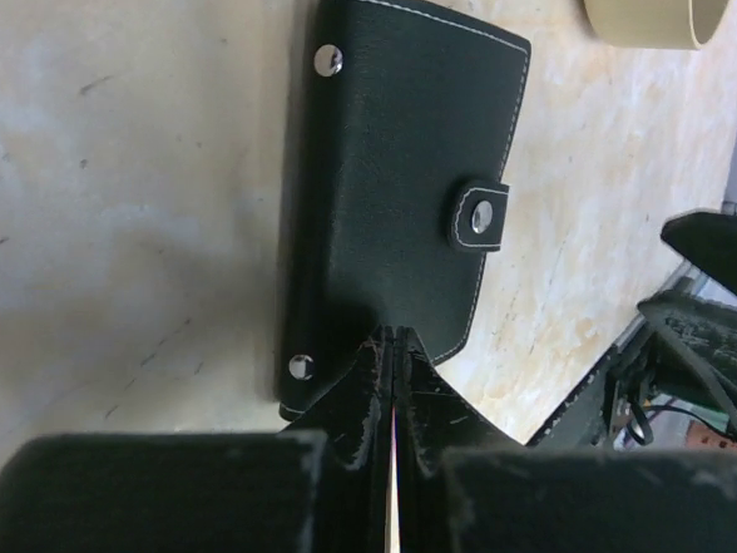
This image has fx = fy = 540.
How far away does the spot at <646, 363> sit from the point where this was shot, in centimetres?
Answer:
Approximately 43 centimetres
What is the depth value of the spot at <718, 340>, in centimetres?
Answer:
Approximately 12 centimetres
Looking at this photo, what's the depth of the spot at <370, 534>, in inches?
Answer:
Approximately 2 inches
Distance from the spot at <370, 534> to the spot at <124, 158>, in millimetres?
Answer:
Approximately 80 millimetres
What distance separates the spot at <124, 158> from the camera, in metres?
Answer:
Approximately 0.10 metres
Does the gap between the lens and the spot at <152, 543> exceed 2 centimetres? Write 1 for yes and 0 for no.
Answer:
1
